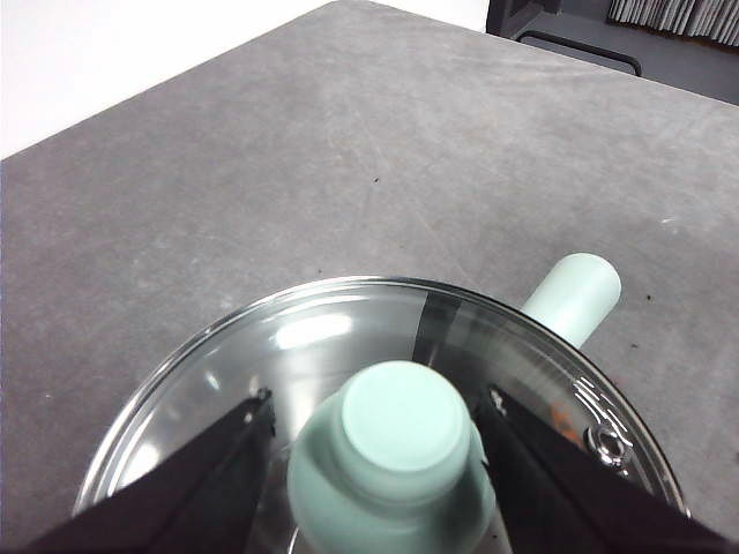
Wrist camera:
* **the green knob located at (386,432) depth (from camera):** 0.105 meters.
* **est. distance the green knob located at (386,432) to the point at (80,323):** 0.317 meters.
* **the point at (706,199) z-depth:** 0.480 meters.
